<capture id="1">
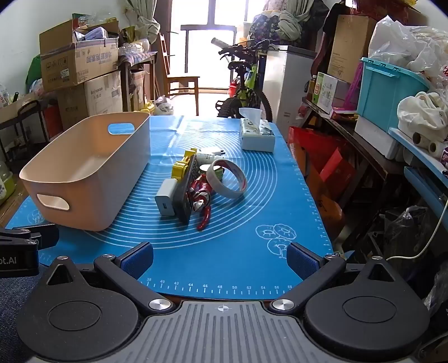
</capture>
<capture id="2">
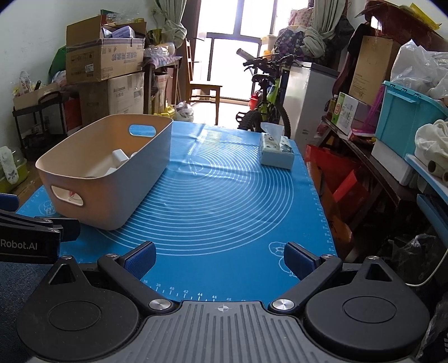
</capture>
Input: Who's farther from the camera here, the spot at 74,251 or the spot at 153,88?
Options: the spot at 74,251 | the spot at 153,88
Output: the spot at 153,88
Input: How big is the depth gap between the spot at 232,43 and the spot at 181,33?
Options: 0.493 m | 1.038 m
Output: 1.038 m
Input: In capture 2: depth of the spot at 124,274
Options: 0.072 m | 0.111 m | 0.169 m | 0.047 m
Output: 0.072 m
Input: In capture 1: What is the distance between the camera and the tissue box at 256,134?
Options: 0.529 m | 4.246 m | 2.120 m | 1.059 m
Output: 0.529 m
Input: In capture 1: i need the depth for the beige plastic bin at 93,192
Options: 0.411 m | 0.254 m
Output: 0.254 m
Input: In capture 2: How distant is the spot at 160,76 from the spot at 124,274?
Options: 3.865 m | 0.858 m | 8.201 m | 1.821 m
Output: 1.821 m
